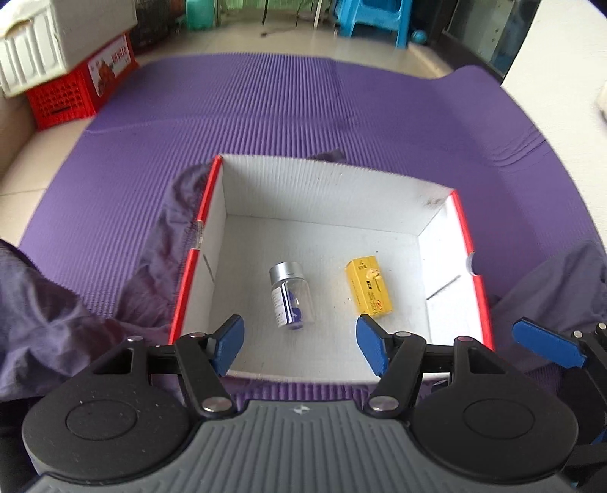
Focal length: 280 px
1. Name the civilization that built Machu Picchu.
The Inca
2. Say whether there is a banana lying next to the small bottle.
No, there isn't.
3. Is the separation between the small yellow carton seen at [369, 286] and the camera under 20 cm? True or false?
False
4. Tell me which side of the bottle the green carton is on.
The carton is yellow rather than green, and it is to the right of the bottle.
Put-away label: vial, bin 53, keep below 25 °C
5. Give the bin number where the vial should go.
Bin 53
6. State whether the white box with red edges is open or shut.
Open at the top
